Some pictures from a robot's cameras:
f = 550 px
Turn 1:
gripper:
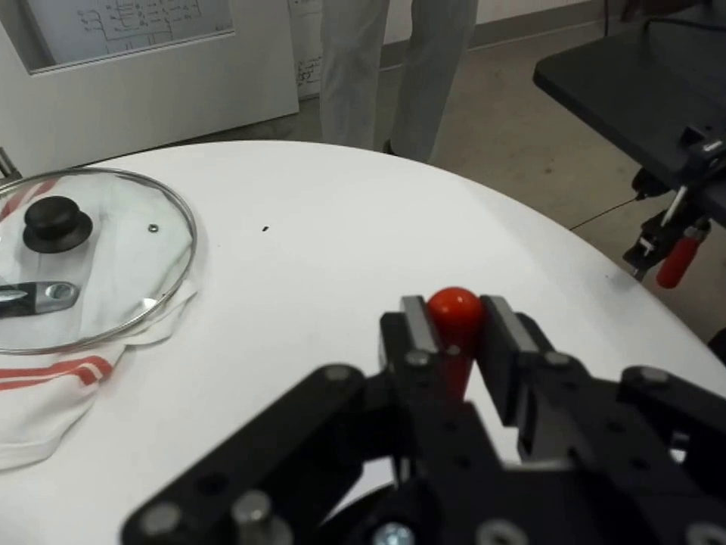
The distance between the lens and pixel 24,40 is 137 cm.
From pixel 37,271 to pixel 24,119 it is 124 cm.
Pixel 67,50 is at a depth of 144 cm.
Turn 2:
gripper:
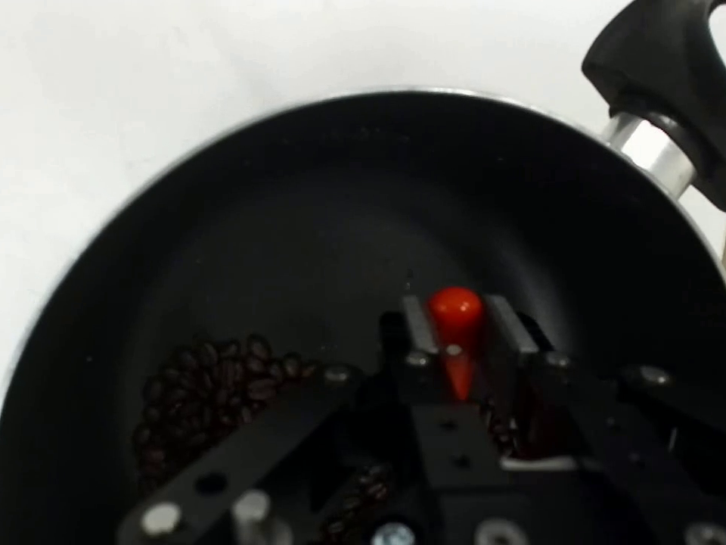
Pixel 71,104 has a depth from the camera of 23 cm.
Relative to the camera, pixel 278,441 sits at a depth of 10 cm.
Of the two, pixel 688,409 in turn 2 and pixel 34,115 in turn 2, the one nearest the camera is pixel 688,409 in turn 2.
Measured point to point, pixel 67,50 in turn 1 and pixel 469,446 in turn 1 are 168 cm apart.
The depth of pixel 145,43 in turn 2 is 23 cm.
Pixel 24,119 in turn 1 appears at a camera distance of 148 cm.
